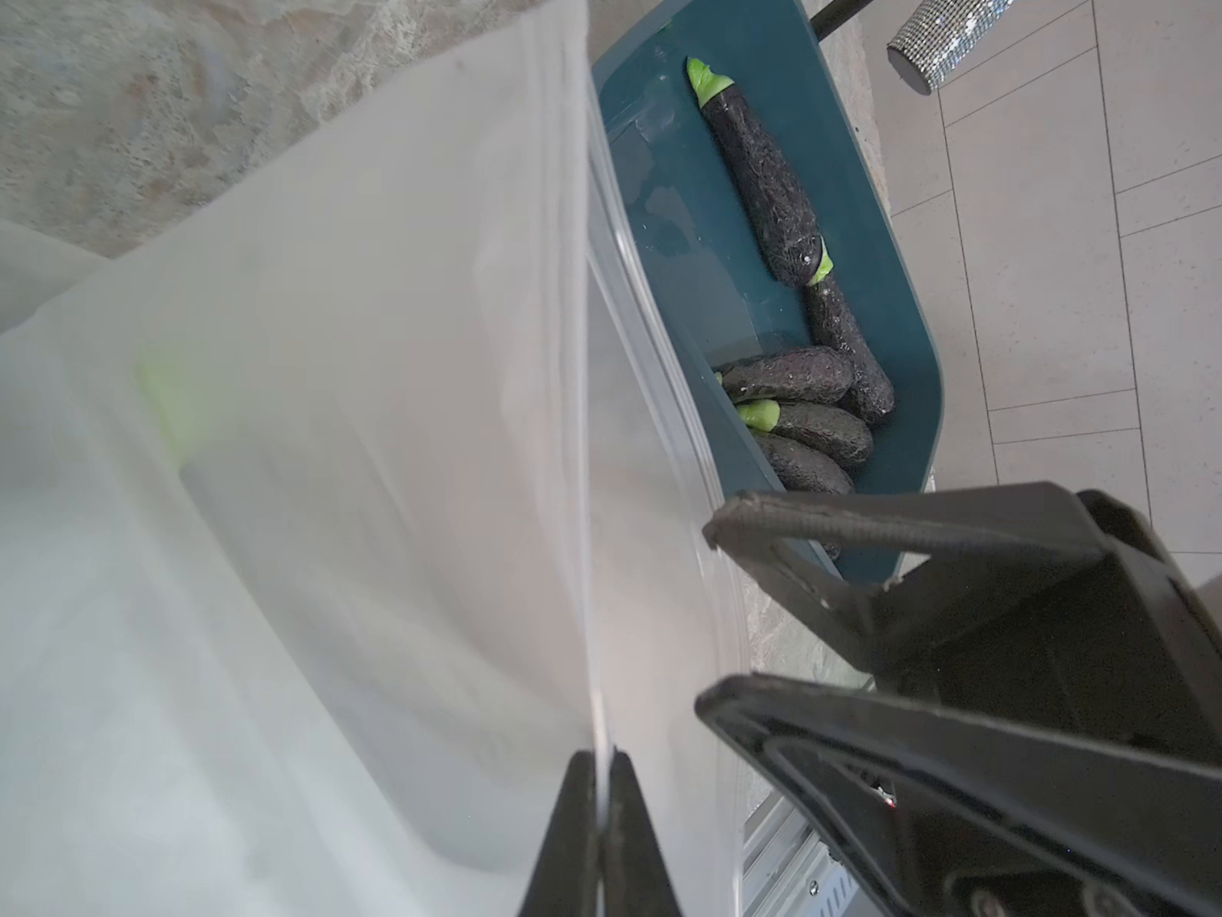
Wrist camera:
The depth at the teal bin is 37.1 cm.
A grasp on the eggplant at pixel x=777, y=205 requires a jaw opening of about 3.7 cm.
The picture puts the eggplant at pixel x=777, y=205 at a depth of 35.8 cm.
